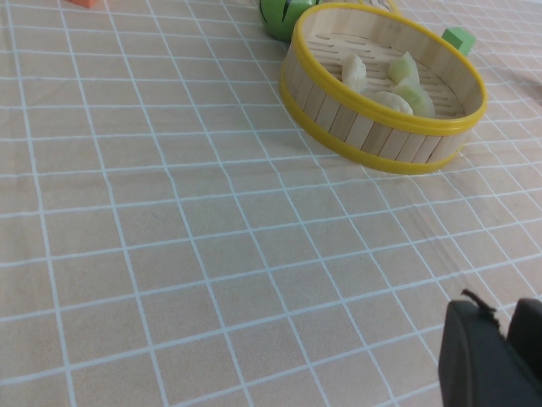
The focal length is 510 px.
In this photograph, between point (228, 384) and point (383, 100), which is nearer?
point (228, 384)

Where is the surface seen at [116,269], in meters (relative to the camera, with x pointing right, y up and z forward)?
(-0.107, -0.046, 0.360)

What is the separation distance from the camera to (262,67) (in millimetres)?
601

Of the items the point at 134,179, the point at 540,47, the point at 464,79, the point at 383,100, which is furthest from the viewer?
the point at 540,47

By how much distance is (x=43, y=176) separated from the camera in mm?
397

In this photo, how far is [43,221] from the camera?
37.0 centimetres

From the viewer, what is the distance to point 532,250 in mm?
516

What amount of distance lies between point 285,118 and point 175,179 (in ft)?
0.527

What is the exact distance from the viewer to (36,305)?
32.7cm

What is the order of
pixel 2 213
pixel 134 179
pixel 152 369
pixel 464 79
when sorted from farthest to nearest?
pixel 464 79
pixel 134 179
pixel 2 213
pixel 152 369

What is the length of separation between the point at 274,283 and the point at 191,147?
0.508ft

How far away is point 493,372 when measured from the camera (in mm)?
86

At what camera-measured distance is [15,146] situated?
0.410m

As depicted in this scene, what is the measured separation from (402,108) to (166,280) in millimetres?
284

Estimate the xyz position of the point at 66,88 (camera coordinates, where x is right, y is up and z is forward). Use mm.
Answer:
(-182, 103, 470)

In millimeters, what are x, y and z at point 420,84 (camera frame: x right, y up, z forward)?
(172, 137, 580)

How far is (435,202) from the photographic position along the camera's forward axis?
52.4cm

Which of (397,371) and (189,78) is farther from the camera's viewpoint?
(189,78)

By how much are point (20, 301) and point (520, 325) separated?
30.7 centimetres

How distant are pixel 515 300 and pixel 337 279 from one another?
0.177 meters

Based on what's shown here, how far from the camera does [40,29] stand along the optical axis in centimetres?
51.5

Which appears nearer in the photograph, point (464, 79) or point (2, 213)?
point (2, 213)

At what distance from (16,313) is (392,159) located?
35.0cm
